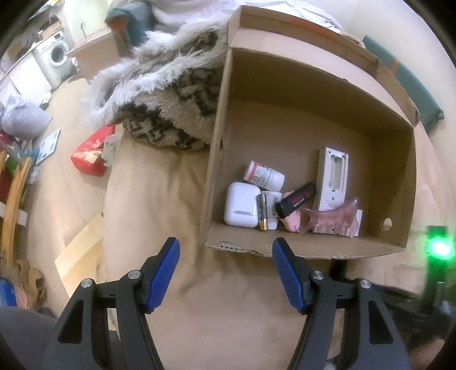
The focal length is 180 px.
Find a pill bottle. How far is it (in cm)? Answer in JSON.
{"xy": [263, 176], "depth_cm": 20.4}
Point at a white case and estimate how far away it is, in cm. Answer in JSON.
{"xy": [240, 205], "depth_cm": 20.3}
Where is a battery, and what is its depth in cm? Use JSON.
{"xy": [262, 212], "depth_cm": 20.2}
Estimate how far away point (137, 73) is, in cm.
21.8
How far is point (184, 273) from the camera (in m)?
0.191
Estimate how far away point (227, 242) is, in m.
0.142
